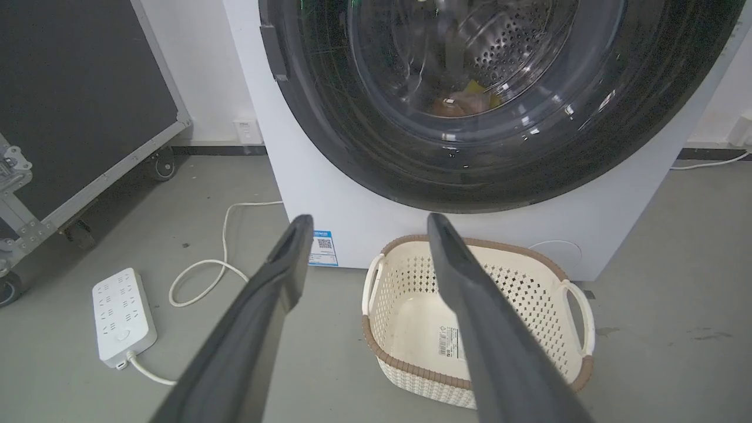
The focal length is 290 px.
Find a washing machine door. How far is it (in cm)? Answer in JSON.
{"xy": [364, 158], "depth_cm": 41.5}
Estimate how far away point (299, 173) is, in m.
0.490
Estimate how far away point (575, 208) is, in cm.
45.9
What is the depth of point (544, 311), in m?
0.469
